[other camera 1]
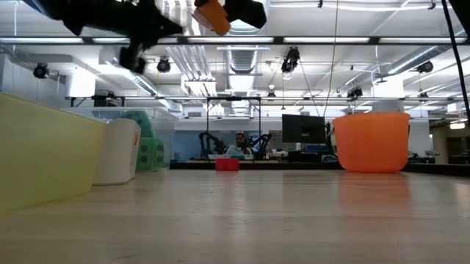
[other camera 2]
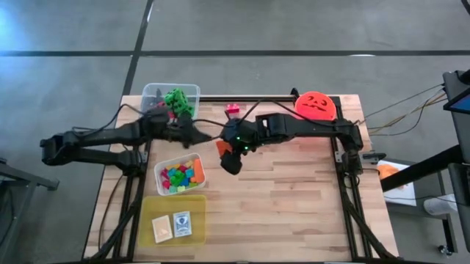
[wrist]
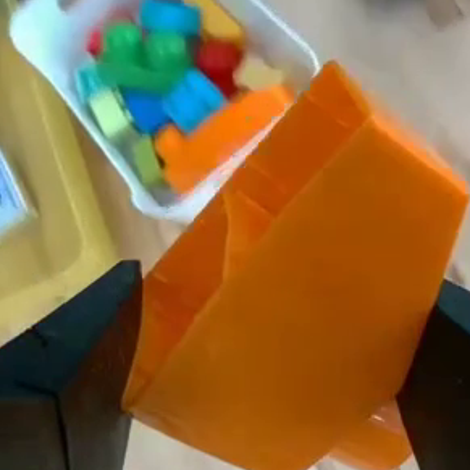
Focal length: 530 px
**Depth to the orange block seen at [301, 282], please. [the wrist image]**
Approximately 82 mm.

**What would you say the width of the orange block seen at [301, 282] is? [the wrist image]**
Approximately 63 mm.

